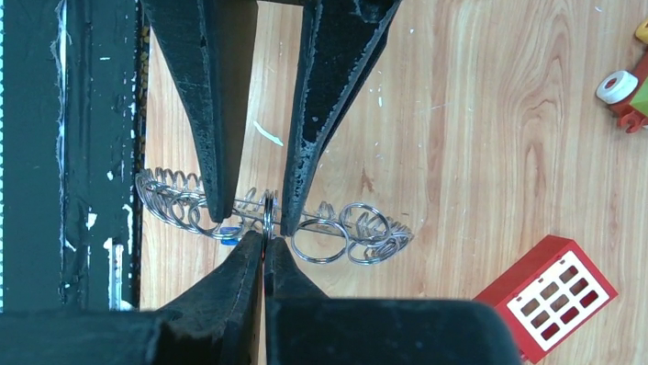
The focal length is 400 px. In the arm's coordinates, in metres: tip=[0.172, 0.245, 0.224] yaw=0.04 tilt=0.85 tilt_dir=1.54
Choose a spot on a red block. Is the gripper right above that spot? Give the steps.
Red block: at (547, 294)
Where the gripper would land: (260, 209)
Offset right in the picture ≈ 0.245 m
Offset up in the picture ≈ -0.076 m
Picture right, in the arm's axes = (cos(yaw), sin(yaw)) = (cos(0.04), sin(0.04)) = (0.999, 0.040)
Picture up, in the arm's axes = (-sin(yaw), cos(yaw)) = (-0.040, 0.999)
Move = offset right × picture right + offset up × picture up = 0.245 × (0.999, 0.040) + (-0.076) × (-0.040, 0.999) = (0.248, -0.066) m
Goal = tip + move = (0.172, 0.245) + (0.248, -0.066) = (0.420, 0.179) m
Distance to move = √(0.248² + (-0.066)²) = 0.257 m
Lined up (within 0.02 m)? 0.257 ≥ 0.02, so no
